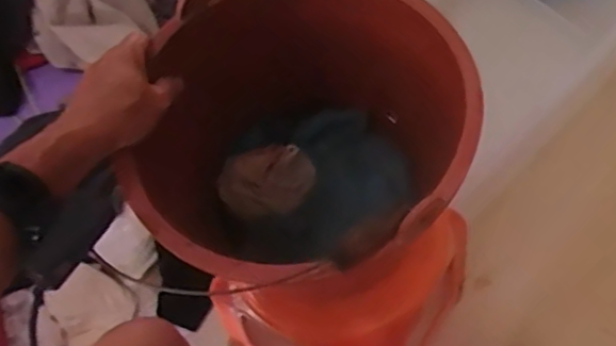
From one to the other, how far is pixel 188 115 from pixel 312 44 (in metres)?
0.162

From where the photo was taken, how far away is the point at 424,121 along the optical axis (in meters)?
0.795

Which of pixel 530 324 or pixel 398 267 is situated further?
pixel 530 324

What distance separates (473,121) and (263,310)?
39.3 centimetres

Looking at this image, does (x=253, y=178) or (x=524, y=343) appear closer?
(x=253, y=178)

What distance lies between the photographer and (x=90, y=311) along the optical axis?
1170mm

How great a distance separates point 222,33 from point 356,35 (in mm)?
161

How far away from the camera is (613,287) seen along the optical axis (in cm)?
114.4

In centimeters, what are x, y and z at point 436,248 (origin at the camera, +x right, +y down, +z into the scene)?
(15.5, 9.1, 74.5)

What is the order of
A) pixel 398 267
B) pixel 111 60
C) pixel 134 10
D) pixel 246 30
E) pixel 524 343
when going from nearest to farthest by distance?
pixel 111 60 → pixel 246 30 → pixel 398 267 → pixel 524 343 → pixel 134 10

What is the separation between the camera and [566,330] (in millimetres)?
1134

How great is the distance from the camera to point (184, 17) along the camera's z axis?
628mm

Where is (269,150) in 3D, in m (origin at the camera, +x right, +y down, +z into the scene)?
(-0.045, -0.027, 0.755)

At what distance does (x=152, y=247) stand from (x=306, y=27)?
647 millimetres

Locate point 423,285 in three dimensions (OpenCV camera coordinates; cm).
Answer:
(14.0, 13.6, 75.0)

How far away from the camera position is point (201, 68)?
68.3 cm

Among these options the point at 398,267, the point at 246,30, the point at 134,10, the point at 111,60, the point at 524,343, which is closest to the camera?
the point at 111,60

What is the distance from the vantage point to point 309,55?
0.732 m

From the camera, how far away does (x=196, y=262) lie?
533mm

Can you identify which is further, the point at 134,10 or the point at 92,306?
the point at 134,10

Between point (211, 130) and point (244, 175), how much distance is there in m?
0.065

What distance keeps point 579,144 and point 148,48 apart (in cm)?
99.0

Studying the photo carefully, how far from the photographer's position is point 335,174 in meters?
0.812
